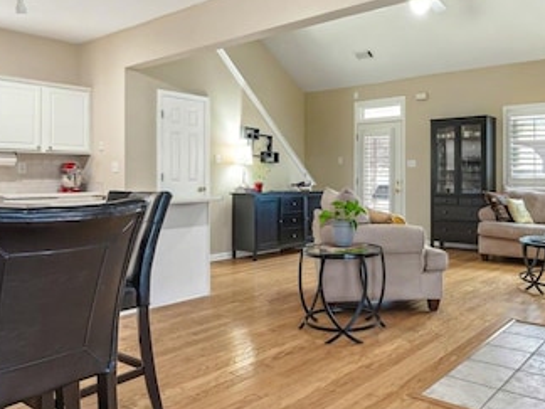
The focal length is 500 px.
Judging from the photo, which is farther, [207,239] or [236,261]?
[236,261]

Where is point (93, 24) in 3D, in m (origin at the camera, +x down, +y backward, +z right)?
(-1.82, -5.27, -1.75)

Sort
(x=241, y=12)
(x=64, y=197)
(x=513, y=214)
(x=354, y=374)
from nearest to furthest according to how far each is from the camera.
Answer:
(x=354, y=374) < (x=241, y=12) < (x=64, y=197) < (x=513, y=214)

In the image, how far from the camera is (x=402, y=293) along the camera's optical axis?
13.0ft

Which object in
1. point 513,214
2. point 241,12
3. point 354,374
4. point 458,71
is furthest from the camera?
point 458,71

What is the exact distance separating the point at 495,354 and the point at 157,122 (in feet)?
14.1

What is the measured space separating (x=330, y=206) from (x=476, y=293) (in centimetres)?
169

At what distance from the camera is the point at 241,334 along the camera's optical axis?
364 centimetres

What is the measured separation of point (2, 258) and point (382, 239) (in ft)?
10.1

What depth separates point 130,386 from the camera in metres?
2.87

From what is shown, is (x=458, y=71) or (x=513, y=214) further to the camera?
(x=458, y=71)

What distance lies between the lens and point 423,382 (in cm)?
263

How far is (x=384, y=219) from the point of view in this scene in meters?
4.17

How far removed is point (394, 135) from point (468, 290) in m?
4.08

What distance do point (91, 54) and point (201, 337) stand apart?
12.4ft

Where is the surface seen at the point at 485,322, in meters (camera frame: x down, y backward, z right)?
(0.89, -3.61, 1.61)

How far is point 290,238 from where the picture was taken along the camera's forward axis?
24.0ft

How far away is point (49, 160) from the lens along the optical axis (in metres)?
5.92

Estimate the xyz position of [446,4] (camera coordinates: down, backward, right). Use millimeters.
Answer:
(-2663, -6209, 2319)

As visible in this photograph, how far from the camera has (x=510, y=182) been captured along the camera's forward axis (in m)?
6.84

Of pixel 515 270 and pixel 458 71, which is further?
pixel 458 71

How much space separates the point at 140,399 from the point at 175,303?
1.84 m

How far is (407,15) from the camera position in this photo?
6.61 meters
